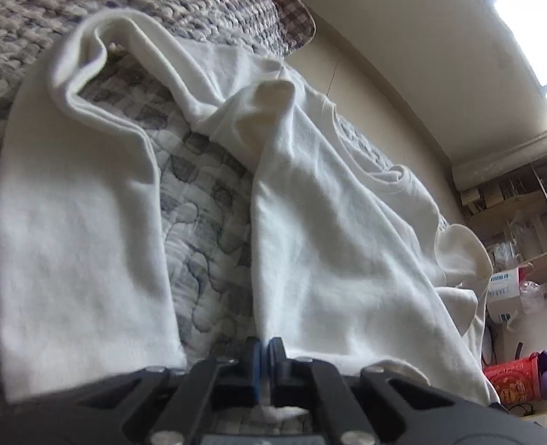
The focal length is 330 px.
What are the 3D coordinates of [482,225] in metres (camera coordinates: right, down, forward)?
(1.613, -0.035, 2.149)

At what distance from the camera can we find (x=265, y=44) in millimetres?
497

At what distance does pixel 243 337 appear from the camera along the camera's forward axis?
17.2cm

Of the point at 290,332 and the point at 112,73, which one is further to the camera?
the point at 112,73

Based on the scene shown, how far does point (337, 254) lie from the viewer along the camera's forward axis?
0.203 meters

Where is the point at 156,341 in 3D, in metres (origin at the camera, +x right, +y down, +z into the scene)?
(-0.050, 0.050, 0.127)

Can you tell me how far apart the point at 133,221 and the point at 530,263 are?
2147mm

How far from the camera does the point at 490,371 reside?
53.32 inches

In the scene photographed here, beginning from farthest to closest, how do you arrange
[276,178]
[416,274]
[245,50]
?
1. [245,50]
2. [416,274]
3. [276,178]

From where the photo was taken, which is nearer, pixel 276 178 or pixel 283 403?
pixel 283 403

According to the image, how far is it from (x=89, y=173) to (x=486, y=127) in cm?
259.4

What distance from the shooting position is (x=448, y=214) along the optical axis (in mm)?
1921

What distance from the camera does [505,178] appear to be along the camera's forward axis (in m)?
2.015

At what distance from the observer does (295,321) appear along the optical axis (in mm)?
168

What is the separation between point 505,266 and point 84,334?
2198 millimetres

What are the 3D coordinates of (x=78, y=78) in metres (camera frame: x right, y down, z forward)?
(-0.101, -0.080, 0.138)

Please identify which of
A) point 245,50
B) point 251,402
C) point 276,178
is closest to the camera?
point 251,402

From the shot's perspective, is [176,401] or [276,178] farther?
[276,178]

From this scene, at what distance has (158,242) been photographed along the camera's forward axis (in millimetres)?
154

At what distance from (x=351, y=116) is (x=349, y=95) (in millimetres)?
207

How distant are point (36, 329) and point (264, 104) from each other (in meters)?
0.188

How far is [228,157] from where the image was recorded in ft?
0.730

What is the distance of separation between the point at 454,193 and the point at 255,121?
8.208 ft
